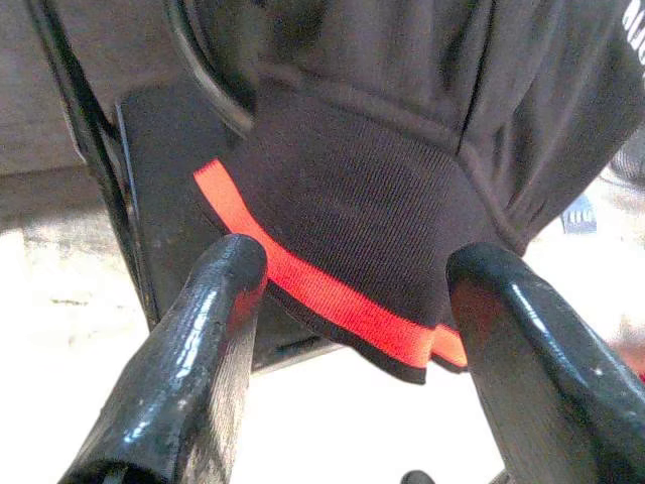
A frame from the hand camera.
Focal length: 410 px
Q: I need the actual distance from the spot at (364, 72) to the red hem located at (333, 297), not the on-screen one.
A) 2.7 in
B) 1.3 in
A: A
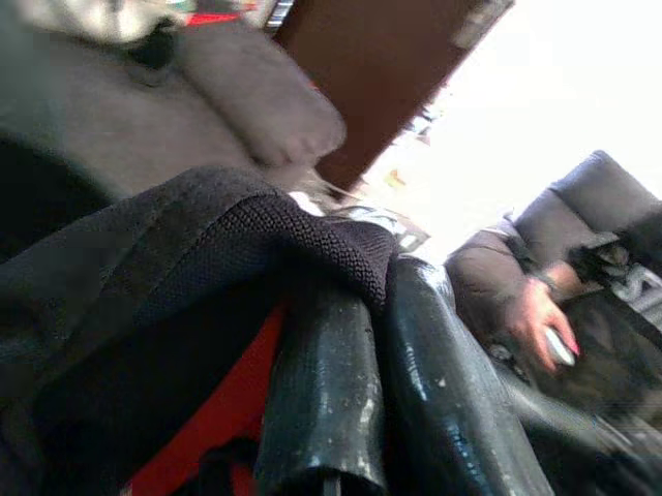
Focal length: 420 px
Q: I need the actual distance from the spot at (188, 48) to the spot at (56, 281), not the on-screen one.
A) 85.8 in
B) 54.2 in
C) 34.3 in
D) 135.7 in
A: C
